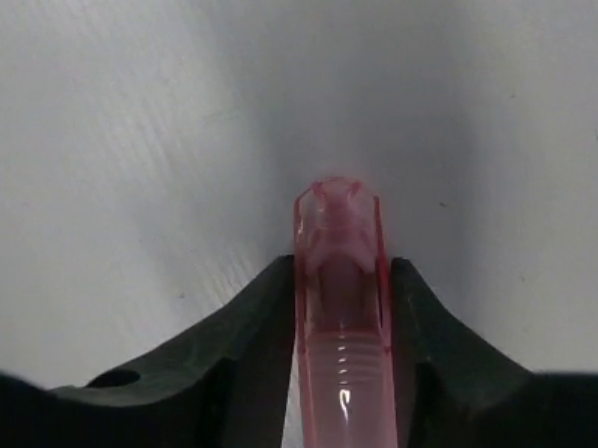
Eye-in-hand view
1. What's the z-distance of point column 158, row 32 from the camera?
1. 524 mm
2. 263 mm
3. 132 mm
3
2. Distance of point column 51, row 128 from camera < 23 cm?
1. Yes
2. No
1
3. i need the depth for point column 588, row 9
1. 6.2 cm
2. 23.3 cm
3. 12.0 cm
3
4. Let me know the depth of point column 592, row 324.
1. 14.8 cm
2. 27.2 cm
1
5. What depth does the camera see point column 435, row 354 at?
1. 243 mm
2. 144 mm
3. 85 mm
3
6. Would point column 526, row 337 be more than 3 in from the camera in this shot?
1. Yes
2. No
1
